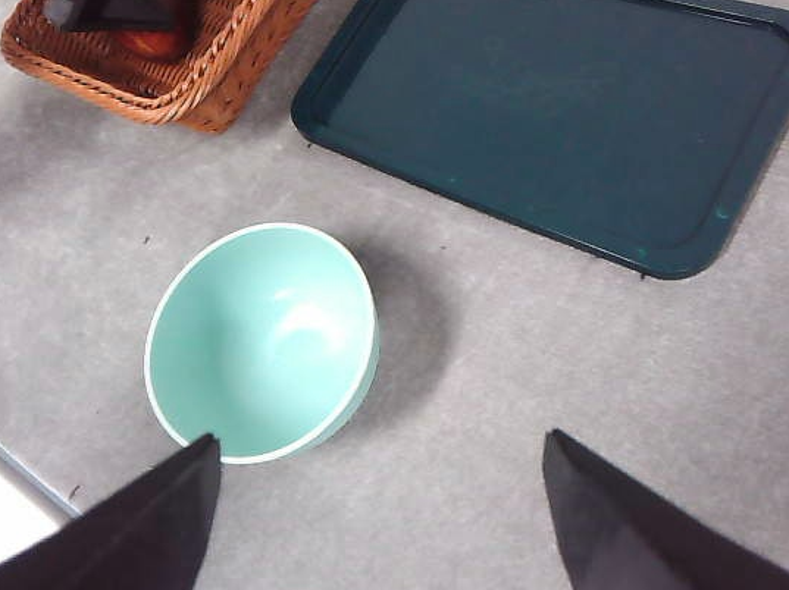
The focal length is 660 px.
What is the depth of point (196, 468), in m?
0.107
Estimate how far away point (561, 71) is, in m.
0.380
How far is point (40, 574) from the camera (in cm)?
7.7
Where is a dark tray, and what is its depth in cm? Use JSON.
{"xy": [560, 107], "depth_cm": 37.1}
